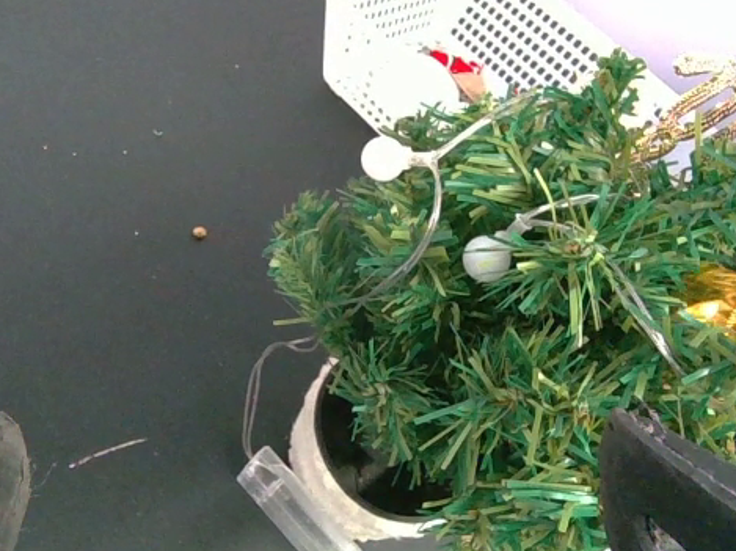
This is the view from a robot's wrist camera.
Suppose the gold ornament @ <661, 138> slid a tiny bit left within the picture. Would its on-screen distance from the white bead @ <487, 259> grow?
Answer: no
Which direction, right or left from the camera's perspective, does the white bead @ <487, 259> travel if someone pushes it directly away from the gold ornament @ <661, 138>?
Answer: left
